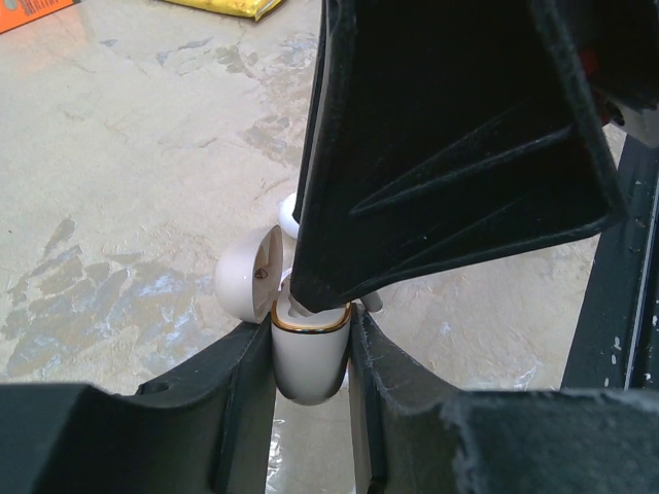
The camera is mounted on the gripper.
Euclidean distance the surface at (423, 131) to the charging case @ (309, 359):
6cm
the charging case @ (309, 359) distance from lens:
11cm
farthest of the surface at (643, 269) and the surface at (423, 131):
The surface at (643, 269)
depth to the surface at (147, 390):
7cm
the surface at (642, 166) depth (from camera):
35cm
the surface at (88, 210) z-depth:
29cm
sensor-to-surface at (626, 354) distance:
24cm
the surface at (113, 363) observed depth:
23cm
